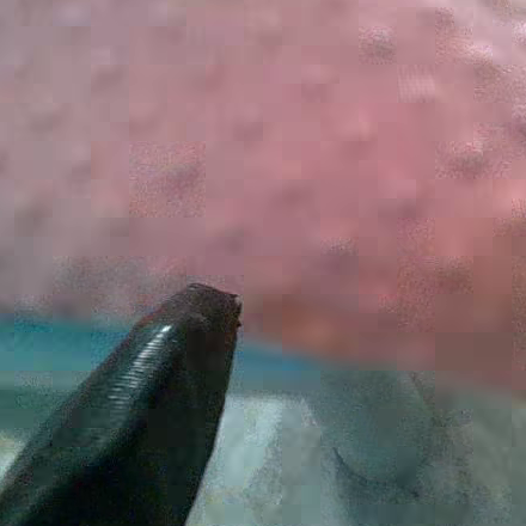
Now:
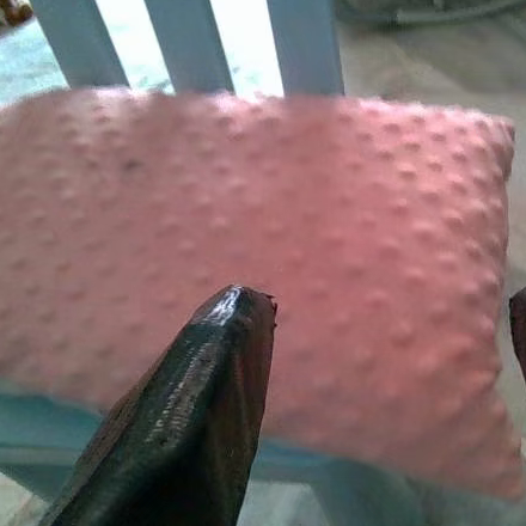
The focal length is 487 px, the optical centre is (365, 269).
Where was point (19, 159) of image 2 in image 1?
out of view
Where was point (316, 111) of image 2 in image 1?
out of view
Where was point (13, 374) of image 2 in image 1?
out of view
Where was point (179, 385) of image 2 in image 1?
on the gripper
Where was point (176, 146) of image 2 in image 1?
out of view
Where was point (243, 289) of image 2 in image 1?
on the gripper
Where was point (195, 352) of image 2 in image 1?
on the gripper
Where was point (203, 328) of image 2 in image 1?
on the gripper
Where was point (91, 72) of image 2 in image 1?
out of view
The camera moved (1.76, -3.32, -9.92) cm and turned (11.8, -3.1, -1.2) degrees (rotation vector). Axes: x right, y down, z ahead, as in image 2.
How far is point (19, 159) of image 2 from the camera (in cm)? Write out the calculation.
In image 1: out of view, so can't triangulate
Estimated depth ≈ 30.6 cm
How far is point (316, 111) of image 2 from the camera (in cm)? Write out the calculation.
In image 1: out of view, so can't triangulate
Estimated depth ≈ 31.4 cm
